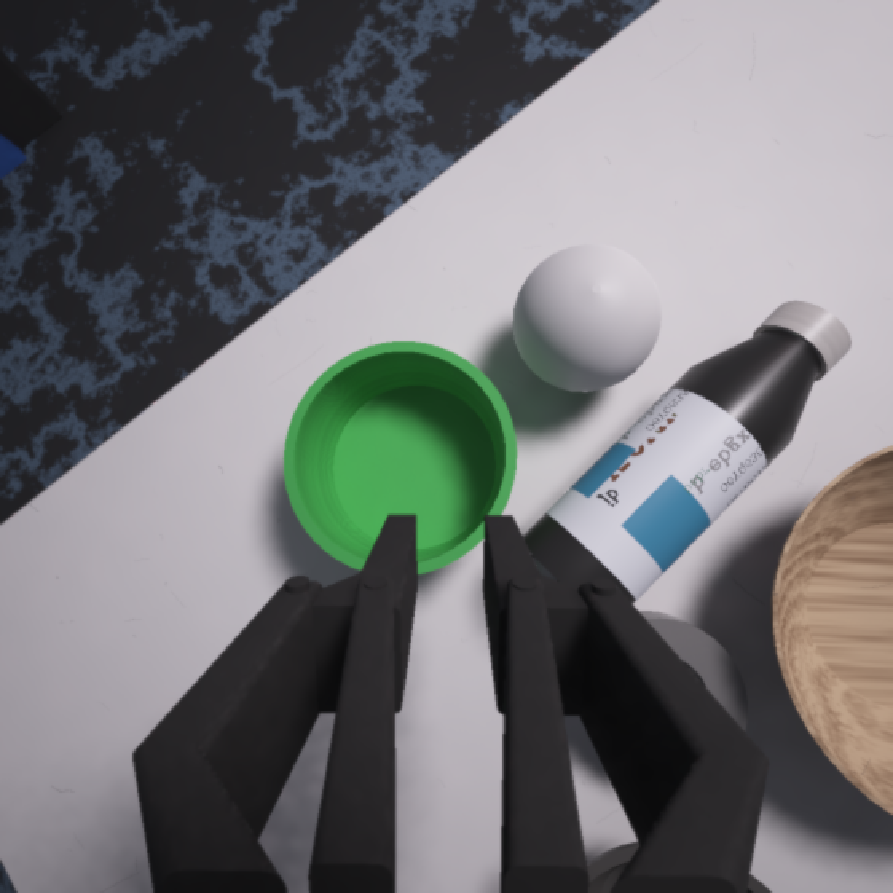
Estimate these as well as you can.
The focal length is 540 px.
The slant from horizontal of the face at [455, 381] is 82°.
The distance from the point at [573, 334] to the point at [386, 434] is 9.4 cm.
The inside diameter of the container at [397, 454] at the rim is 8.1 cm.
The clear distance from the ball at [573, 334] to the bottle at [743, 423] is 1.4 cm.
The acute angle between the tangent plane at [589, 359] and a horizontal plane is 51°.
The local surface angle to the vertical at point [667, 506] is 80°.
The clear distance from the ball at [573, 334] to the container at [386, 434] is 1.8 cm.
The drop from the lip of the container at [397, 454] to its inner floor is 3.5 cm.
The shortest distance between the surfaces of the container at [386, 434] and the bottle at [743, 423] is 1.1 cm.
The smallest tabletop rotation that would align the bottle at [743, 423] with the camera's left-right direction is 45°.
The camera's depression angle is 79°.
